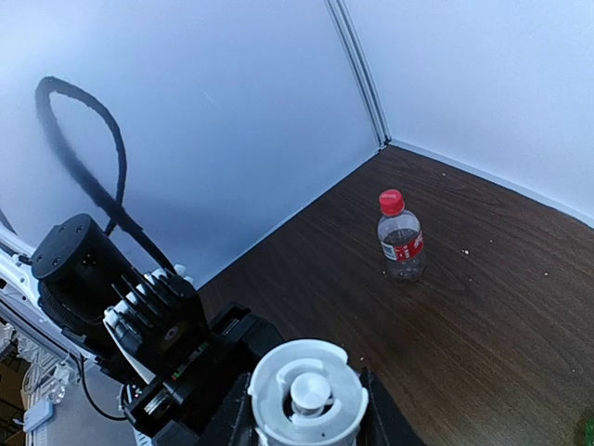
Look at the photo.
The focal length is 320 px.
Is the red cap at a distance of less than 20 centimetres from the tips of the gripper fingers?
No.
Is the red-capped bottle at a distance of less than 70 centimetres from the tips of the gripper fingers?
Yes.
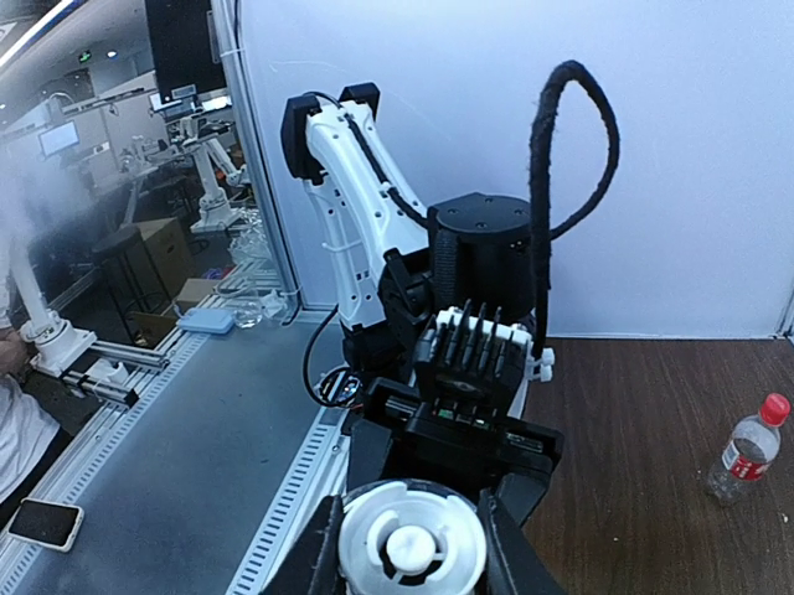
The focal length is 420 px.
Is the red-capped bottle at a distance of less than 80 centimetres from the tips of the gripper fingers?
Yes.
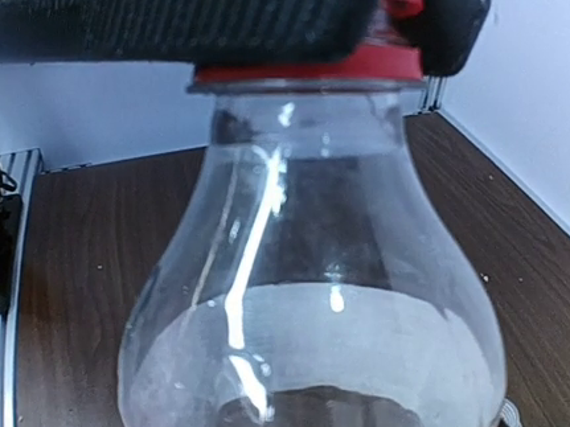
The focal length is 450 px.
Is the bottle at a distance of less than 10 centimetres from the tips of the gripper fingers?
Yes.
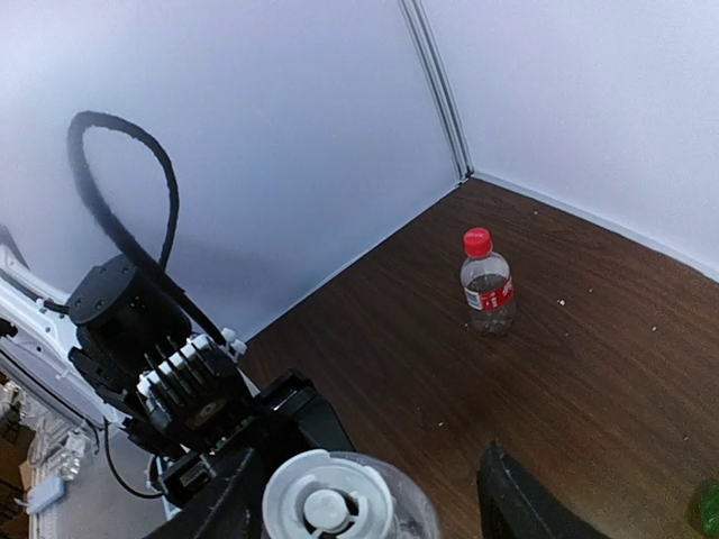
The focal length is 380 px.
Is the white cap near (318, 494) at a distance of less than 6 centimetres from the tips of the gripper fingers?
Yes.
